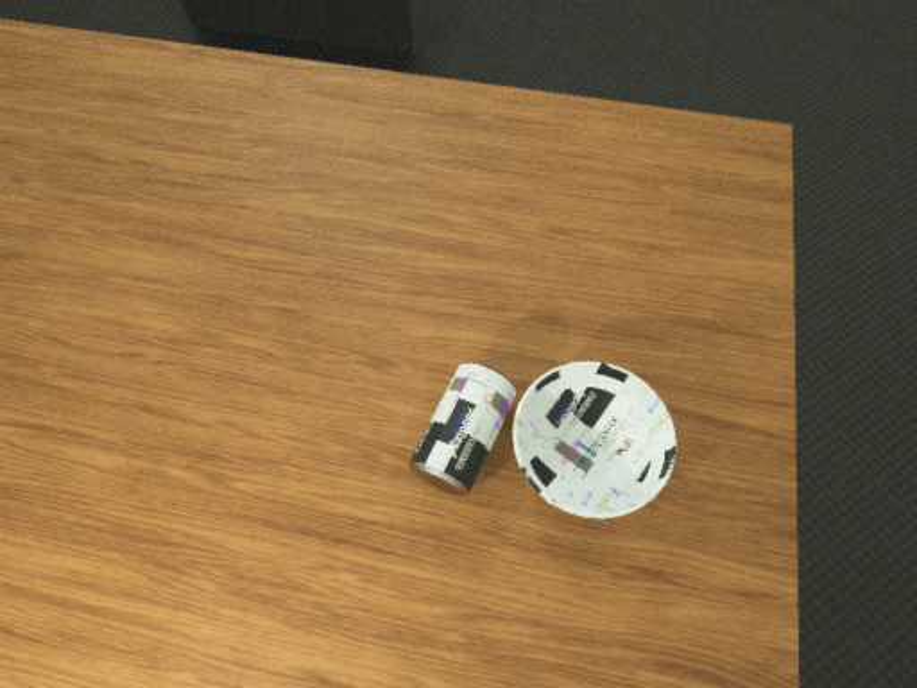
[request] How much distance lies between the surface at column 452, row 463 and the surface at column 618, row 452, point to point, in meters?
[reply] 0.182
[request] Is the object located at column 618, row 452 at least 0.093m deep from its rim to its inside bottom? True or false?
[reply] False
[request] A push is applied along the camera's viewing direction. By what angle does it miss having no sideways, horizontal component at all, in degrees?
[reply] 26
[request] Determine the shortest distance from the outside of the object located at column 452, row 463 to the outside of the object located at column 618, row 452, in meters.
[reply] 0.012
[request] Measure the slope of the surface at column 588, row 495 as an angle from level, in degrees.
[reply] 37
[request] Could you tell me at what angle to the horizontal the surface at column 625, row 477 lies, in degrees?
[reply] 36
